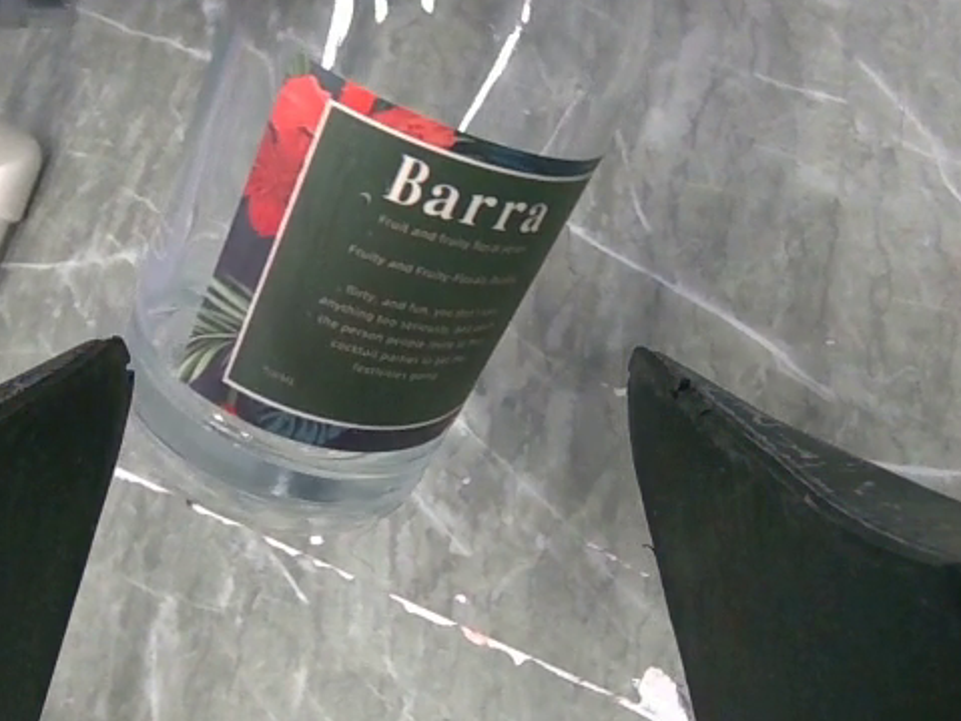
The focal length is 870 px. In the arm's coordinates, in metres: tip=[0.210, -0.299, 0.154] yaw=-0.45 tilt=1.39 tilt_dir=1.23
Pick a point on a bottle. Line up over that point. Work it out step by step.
Bottle: pixel (428, 49)
Going straight down, the gripper lands at: (622, 512)
Error right in the image: about 0.015 m, after correcting for the viewing angle (in raw pixels, the point is left of the landing spot)
Error up in the image: about 0.056 m
Image right, in the arm's axes = (cos(yaw), sin(yaw)) = (cos(-0.45), sin(-0.45)) = (0.900, -0.435)
Image up, in the arm's axes = (-sin(yaw), cos(yaw)) = (0.435, 0.900)
Move = error right * image right + error up * image up = 0.015 * (0.900, -0.435) + 0.056 * (0.435, 0.900) = (0.038, 0.044) m
Target = tip + move = (0.210, -0.299) + (0.038, 0.044) = (0.248, -0.255) m
Length of the move = sqrt(0.038^2 + 0.044^2) = 0.058 m
Already lined up (within 0.02 m)? 0.058 >= 0.02, so no
